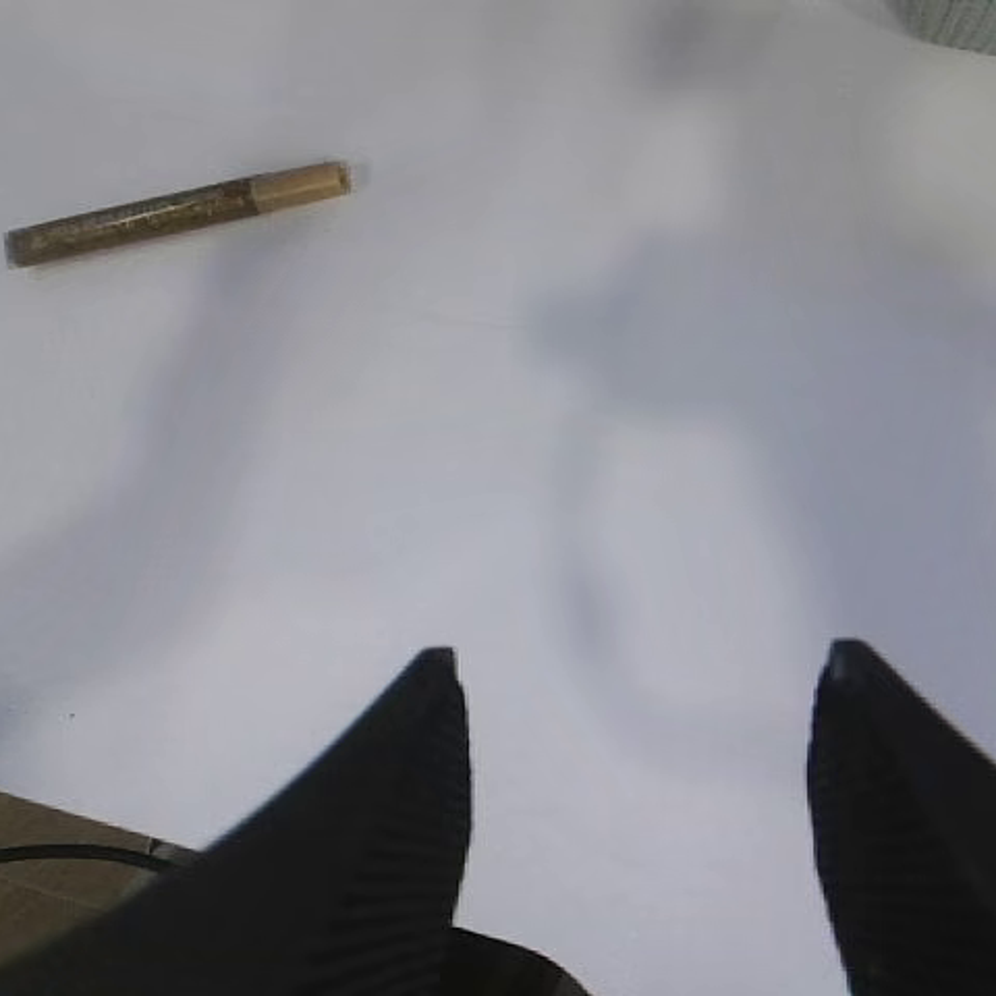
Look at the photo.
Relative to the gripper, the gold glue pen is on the left.
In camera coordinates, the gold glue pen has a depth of 37.3 cm.
